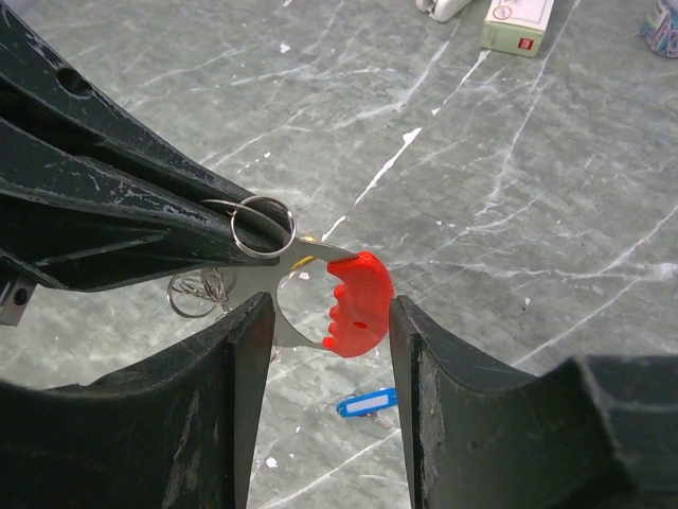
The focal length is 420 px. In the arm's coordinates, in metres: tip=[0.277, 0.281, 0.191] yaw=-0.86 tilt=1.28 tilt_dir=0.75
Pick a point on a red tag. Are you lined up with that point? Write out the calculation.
Red tag: pixel (525, 45)
Where the gripper would land if it went straight down: (353, 329)
Error right in the picture: about 0.153 m
Error up in the picture: about 0.292 m
Picture right, in the arm's axes = (cos(yaw), sin(yaw)) = (cos(-0.86), sin(-0.86)) = (0.652, -0.758)
Picture up, in the arm's axes = (-sin(yaw), cos(yaw)) = (0.758, 0.652)
Move = error right * picture right + error up * picture up = 0.153 * (0.652, -0.758) + 0.292 * (0.758, 0.652) = (0.321, 0.074) m
New position = tip + move = (0.277, 0.281) + (0.321, 0.074) = (0.598, 0.355) m
Distance to move = sqrt(0.321^2 + 0.074^2) = 0.329 m
Lined up (within 0.02 m)? 0.329 >= 0.02, so no
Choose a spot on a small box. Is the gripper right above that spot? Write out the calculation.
Small box: pixel (514, 25)
Where the gripper would land if it went straight down: (353, 329)
Error right in the picture: about 0.140 m
Error up in the picture: about 0.298 m
Picture right, in the arm's axes = (cos(yaw), sin(yaw)) = (cos(-0.86), sin(-0.86)) = (0.652, -0.758)
Picture up, in the arm's axes = (-sin(yaw), cos(yaw)) = (0.758, 0.652)
Move = error right * picture right + error up * picture up = 0.140 * (0.652, -0.758) + 0.298 * (0.758, 0.652) = (0.317, 0.088) m
New position = tip + move = (0.277, 0.281) + (0.317, 0.088) = (0.594, 0.369) m
Distance to move = sqrt(0.317^2 + 0.088^2) = 0.329 m
Lined up (within 0.02 m)? 0.329 >= 0.02, so no
